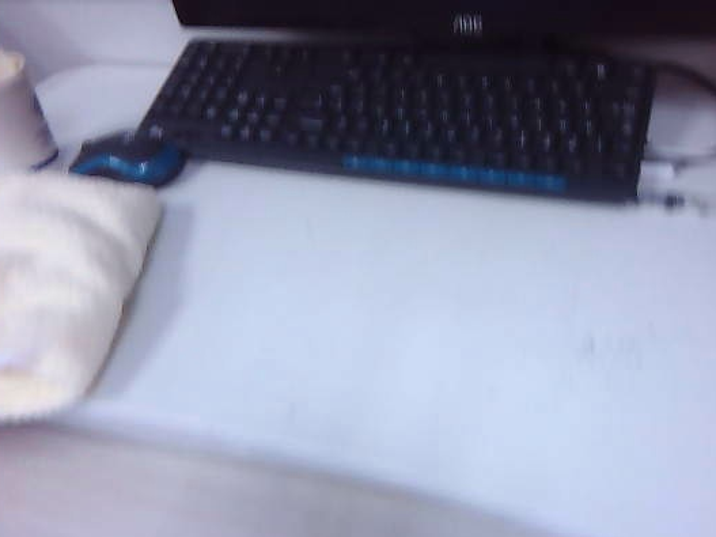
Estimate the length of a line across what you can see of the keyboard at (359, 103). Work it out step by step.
Physical size ≈ 43.1 cm
Edge pixels: (165, 83), (646, 133)
Apparent size = √((646 − 165)² + (133 − 83)²) = 484 px
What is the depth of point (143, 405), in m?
0.37
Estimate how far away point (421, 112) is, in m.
0.52
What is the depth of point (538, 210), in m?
0.47
